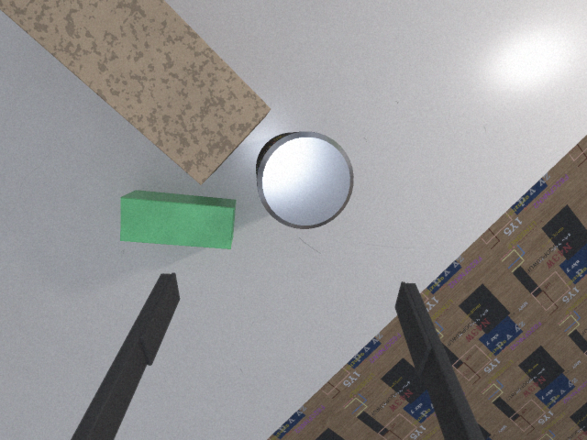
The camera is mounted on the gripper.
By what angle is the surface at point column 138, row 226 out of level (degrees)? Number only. 0
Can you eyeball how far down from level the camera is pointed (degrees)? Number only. 74
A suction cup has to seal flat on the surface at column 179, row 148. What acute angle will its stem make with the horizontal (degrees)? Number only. 90
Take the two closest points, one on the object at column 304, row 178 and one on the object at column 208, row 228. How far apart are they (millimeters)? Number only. 29
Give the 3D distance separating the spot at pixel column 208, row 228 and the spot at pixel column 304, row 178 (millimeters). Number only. 119
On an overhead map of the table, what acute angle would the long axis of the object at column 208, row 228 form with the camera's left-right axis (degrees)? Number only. 7
